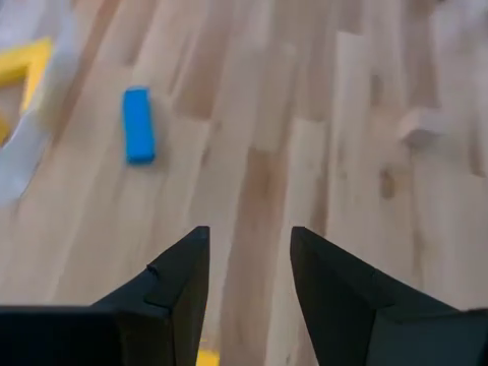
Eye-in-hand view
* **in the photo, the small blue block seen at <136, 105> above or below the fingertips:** above
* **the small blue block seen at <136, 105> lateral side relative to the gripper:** left
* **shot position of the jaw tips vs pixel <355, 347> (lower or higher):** higher
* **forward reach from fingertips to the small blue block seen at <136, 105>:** 23 cm
